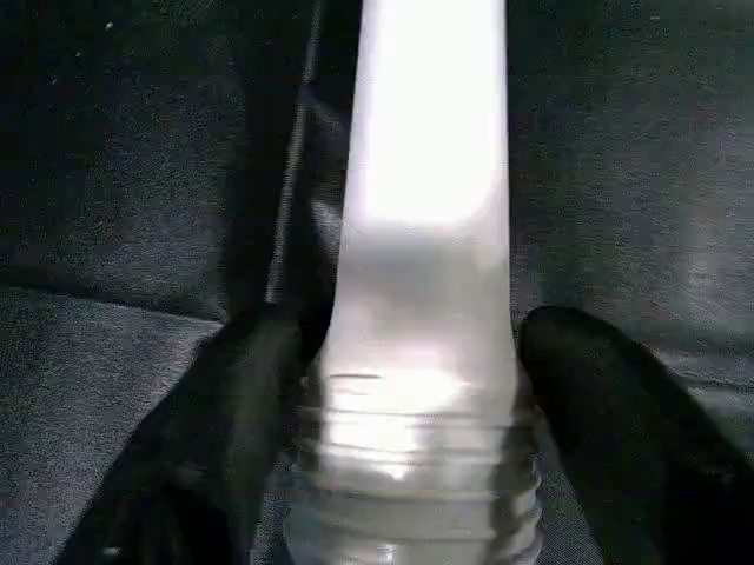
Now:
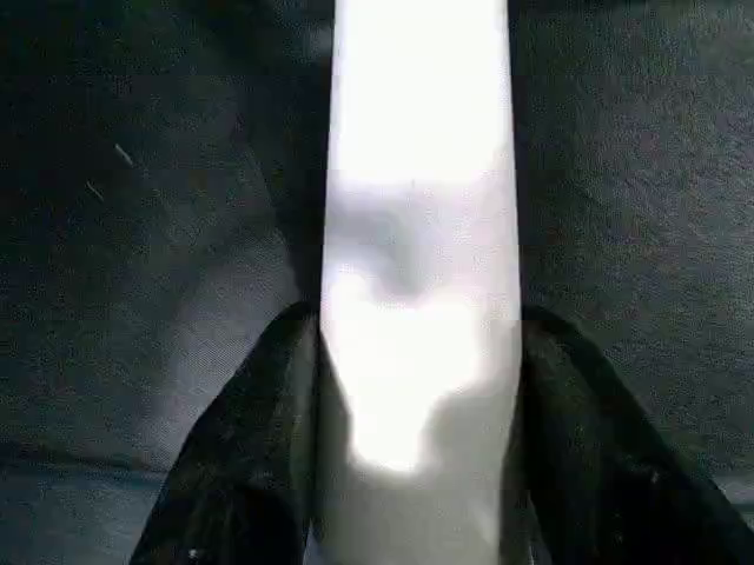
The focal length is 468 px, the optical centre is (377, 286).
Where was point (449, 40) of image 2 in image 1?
out of view
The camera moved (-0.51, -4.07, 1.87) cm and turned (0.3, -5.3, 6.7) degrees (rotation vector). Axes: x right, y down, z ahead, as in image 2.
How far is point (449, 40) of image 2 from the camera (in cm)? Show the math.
Same point in image 1: out of view, so can't triangulate
Depth ~ 9.1 cm
